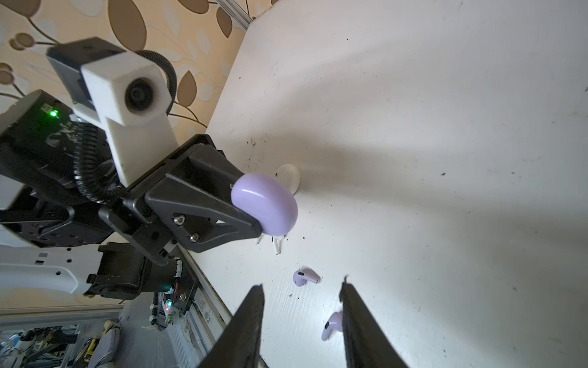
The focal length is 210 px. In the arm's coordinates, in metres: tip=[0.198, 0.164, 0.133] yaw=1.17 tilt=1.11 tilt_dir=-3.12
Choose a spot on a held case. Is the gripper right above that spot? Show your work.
Held case: pixel (267, 204)
Spot straight below the gripper: (392, 295)
Offset right in the picture ≈ -0.024 m
Offset up in the picture ≈ 0.047 m
Picture right, in the arm's axes = (cos(yaw), sin(yaw)) = (cos(1.17), sin(1.17)) = (0.390, 0.921)
Picture up, in the arm's axes = (-sin(yaw), cos(yaw)) = (-0.921, 0.390)
Move = offset right · picture right + offset up · picture up = -0.024 · (0.390, 0.921) + 0.047 · (-0.921, 0.390) = (-0.053, -0.004) m
Target = tip + move = (0.198, 0.164) + (-0.053, -0.004) = (0.145, 0.160) m
Distance to move = √((-0.053)² + (-0.004)²) = 0.053 m
Lined up (within 0.02 m)? 0.053 ≥ 0.02, so no
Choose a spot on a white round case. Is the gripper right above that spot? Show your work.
White round case: pixel (289, 178)
Spot straight below the gripper: (392, 295)
Offset right in the picture ≈ -0.110 m
Offset up in the picture ≈ 0.139 m
Picture right, in the arm's axes = (cos(yaw), sin(yaw)) = (cos(1.17), sin(1.17)) = (0.390, 0.921)
Picture up, in the arm's axes = (-sin(yaw), cos(yaw)) = (-0.921, 0.390)
Move = offset right · picture right + offset up · picture up = -0.110 · (0.390, 0.921) + 0.139 · (-0.921, 0.390) = (-0.171, -0.047) m
Target = tip + move = (0.198, 0.164) + (-0.171, -0.047) = (0.027, 0.117) m
Distance to move = √((-0.171)² + (-0.047)²) = 0.177 m
Lined up (within 0.02 m)? 0.177 ≥ 0.02, so no
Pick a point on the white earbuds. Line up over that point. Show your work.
White earbuds: pixel (276, 244)
Spot straight below the gripper: (392, 295)
Offset right in the picture ≈ -0.145 m
Offset up in the picture ≈ 0.059 m
Picture right, in the arm's axes = (cos(yaw), sin(yaw)) = (cos(1.17), sin(1.17)) = (0.390, 0.921)
Picture up, in the arm's axes = (-sin(yaw), cos(yaw)) = (-0.921, 0.390)
Move = offset right · picture right + offset up · picture up = -0.145 · (0.390, 0.921) + 0.059 · (-0.921, 0.390) = (-0.111, -0.111) m
Target = tip + move = (0.198, 0.164) + (-0.111, -0.111) = (0.087, 0.053) m
Distance to move = √((-0.111)² + (-0.111)²) = 0.157 m
Lined up already (within 0.02 m)? 0.157 ≥ 0.02, so no
